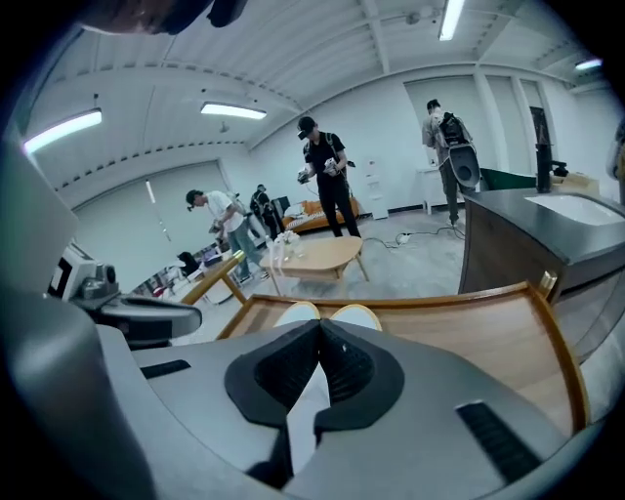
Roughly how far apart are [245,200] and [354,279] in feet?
11.336

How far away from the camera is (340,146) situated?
1.370 meters

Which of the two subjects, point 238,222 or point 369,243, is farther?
point 369,243

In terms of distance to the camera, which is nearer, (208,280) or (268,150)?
(208,280)

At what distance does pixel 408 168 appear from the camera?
2.323 meters

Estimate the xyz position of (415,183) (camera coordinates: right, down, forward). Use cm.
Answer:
(181.1, -128.0, 238.6)

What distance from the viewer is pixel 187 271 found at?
2282mm

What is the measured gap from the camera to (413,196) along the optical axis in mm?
2521

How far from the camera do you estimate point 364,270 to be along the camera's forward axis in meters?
1.266

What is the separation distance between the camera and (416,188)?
242.9 cm

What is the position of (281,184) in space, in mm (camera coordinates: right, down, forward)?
(-1020, -1766, 3676)

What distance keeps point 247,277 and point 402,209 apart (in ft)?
10.337

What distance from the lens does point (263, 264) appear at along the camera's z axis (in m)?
1.289

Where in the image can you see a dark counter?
[547,234]

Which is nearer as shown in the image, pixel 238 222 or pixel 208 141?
pixel 238 222

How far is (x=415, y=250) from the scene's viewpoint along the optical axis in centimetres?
147.5

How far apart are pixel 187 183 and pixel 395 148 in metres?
4.283

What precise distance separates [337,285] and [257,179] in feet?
12.632
